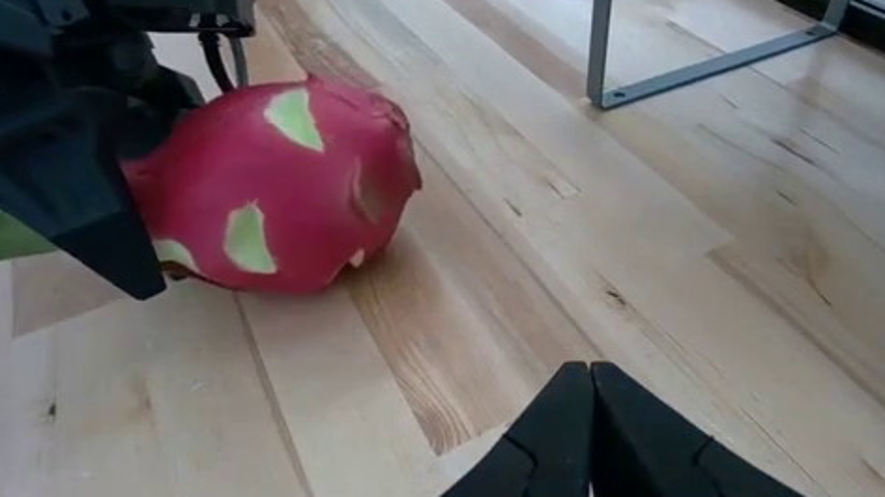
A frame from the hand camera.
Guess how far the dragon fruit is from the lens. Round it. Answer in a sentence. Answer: The camera is 0.23 m from the dragon fruit.
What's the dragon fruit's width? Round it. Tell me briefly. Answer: Just about 0.11 m.
